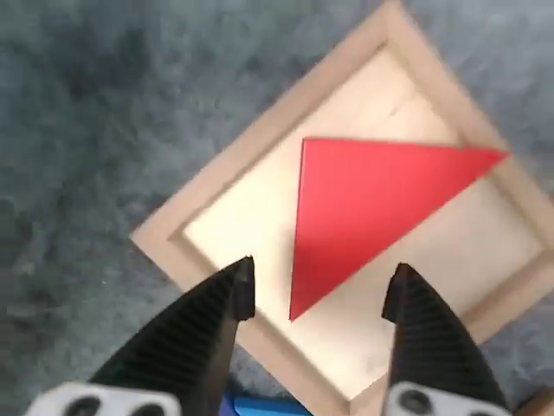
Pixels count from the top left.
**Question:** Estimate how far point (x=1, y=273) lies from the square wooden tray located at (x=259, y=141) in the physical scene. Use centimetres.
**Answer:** 11.2 centimetres or so.

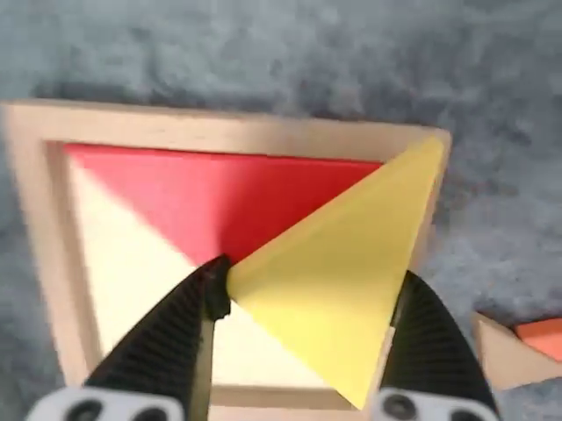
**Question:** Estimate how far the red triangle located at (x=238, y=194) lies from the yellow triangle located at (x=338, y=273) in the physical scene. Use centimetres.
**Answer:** 3.6 centimetres or so.

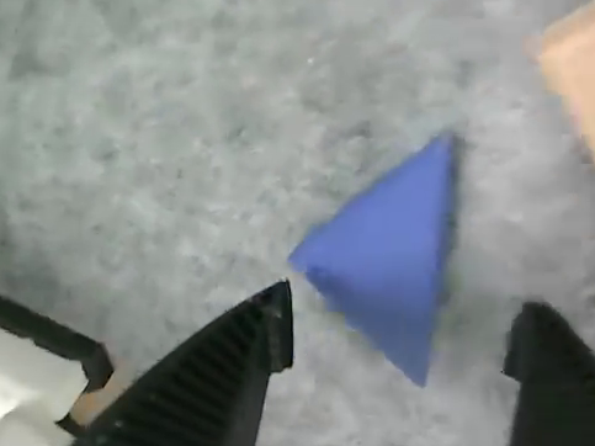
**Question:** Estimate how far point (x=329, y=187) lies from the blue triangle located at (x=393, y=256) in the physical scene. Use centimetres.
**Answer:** 2.1 centimetres or so.

